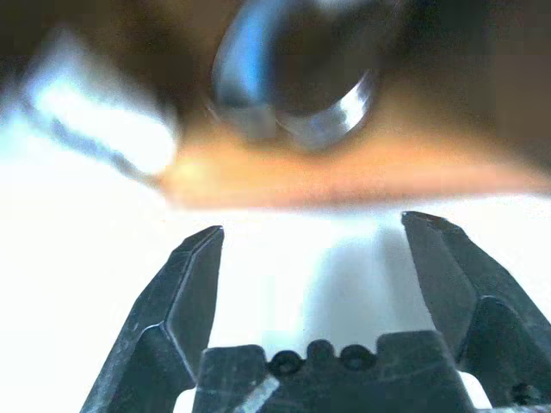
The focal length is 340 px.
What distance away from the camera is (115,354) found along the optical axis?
63mm

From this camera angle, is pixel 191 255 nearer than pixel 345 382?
No

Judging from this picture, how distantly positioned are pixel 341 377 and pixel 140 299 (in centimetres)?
4.5

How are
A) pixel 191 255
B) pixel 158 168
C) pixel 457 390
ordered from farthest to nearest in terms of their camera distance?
pixel 158 168 → pixel 191 255 → pixel 457 390

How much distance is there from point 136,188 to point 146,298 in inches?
5.67

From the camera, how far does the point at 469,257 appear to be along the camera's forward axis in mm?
76

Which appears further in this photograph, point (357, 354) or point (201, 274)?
point (201, 274)

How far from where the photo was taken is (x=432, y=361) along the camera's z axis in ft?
0.186

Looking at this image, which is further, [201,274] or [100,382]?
[201,274]

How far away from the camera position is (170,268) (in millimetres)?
82

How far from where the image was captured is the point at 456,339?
0.243ft

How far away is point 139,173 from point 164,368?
5.97 inches

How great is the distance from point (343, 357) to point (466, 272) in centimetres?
3.3

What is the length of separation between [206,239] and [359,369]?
55 millimetres

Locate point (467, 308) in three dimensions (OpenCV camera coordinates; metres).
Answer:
(0.041, 0.021, 0.070)

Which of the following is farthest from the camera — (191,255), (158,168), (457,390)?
(158,168)

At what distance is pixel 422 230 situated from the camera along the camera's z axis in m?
0.097

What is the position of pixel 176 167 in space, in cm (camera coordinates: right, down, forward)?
(-5.4, -2.2, 19.2)

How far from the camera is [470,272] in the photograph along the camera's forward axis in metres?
0.072

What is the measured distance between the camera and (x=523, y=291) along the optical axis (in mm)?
67

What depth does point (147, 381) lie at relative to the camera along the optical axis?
0.065 meters

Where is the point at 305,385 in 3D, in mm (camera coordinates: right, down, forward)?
(6, 30, 56)
